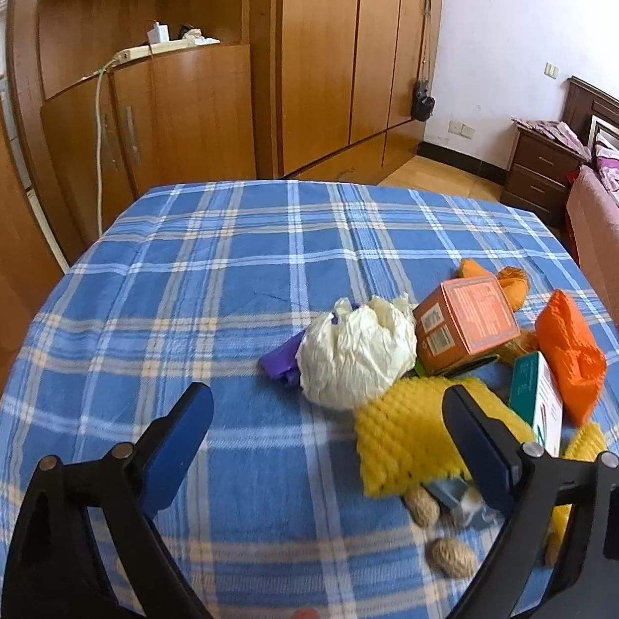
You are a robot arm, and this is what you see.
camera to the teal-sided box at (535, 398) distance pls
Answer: 13.0 cm
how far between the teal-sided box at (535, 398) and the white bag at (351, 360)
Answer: 10.3 cm
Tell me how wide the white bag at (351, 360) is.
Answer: 6.0 cm
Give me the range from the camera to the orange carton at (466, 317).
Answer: 15.5 cm
